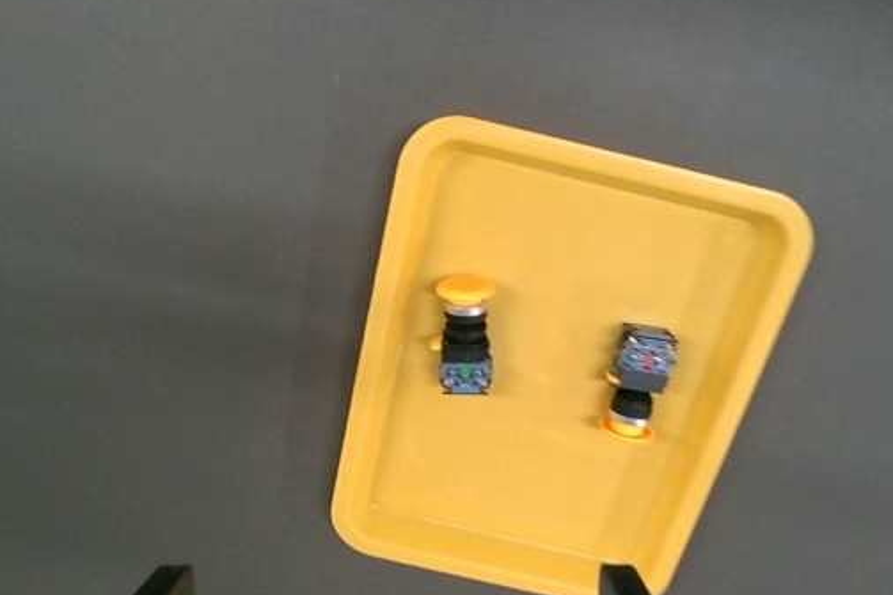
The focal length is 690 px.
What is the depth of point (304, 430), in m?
0.54
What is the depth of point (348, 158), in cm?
46.1
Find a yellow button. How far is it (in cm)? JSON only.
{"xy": [466, 290], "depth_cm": 45.9}
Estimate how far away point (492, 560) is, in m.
0.54
